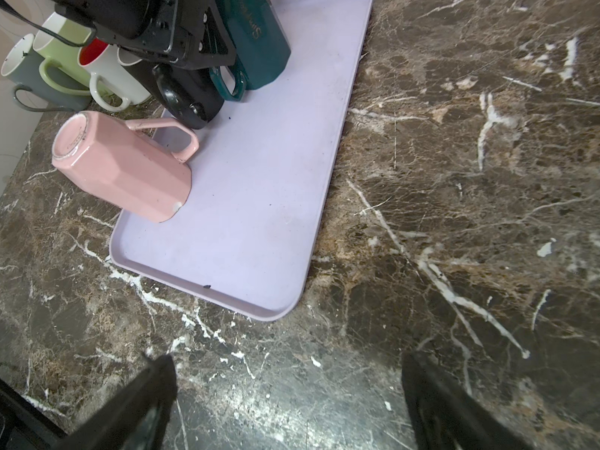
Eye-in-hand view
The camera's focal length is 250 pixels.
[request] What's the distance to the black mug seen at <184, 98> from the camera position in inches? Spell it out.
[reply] ten inches
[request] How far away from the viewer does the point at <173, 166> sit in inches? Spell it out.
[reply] eleven inches
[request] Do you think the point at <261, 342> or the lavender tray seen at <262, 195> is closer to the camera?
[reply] the point at <261, 342>
